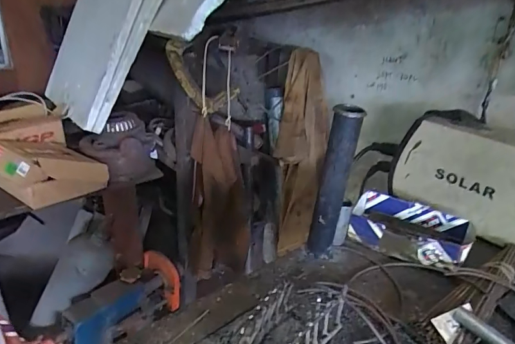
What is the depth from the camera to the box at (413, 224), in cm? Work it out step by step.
Edge pixels: (351, 212), (470, 251)
Real span parallel to the image plane ~ 26.7 cm
Span in the image = sqrt((470 - 351)**2 + (251 - 212)**2) = 125 px
Focal length ~ 380 px
Distance = focal length * real span / span in the image = 380 * 26.7 / 125 = 81.2 cm
